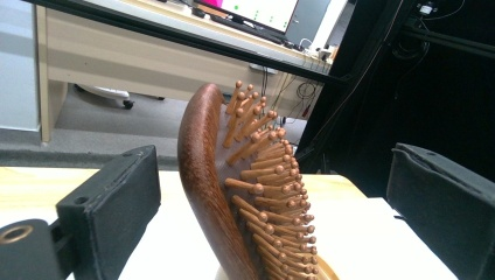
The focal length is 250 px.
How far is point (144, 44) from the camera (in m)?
1.142
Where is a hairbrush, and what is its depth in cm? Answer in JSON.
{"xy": [241, 177], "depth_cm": 7.7}
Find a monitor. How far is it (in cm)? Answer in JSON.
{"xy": [269, 14], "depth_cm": 160.1}
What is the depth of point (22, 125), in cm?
110.4
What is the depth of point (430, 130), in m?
1.178
